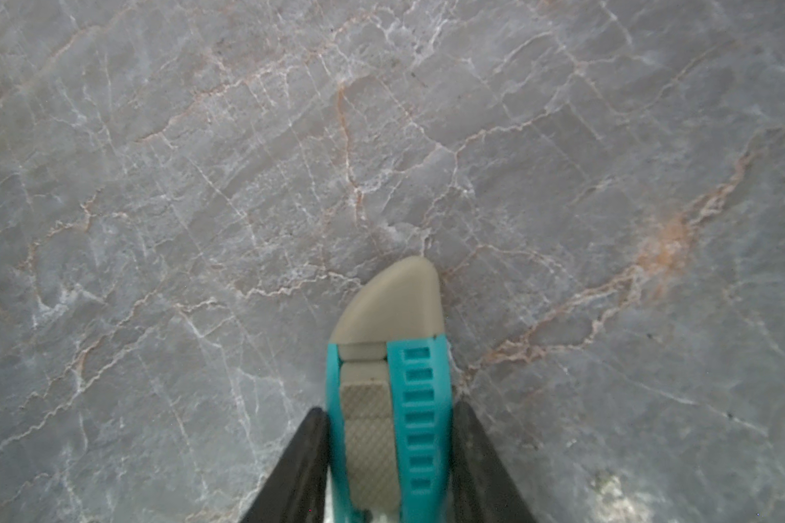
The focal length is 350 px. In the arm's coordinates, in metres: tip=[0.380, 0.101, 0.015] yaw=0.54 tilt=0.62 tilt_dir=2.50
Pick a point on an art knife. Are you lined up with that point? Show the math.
Art knife: at (391, 359)
Going straight down, the gripper lands at: (386, 430)
Gap right in the picture ≈ 0.004 m
Gap up in the picture ≈ 0.020 m
Picture right, in the arm's axes = (cos(yaw), sin(yaw)) = (cos(0.54), sin(0.54)) = (0.858, 0.514)
Picture up, in the arm's axes = (-sin(yaw), cos(yaw)) = (-0.514, 0.858)
Move = gap right · picture right + gap up · picture up = 0.004 · (0.858, 0.514) + 0.020 · (-0.514, 0.858) = (-0.007, 0.019) m
New position = tip + move = (0.380, 0.101) + (-0.007, 0.019) = (0.373, 0.120) m
Length of the move = √((-0.007)² + 0.019²) = 0.02025 m
Lined up (within 0.02 m)? 0.02025 ≥ 0.02, so no
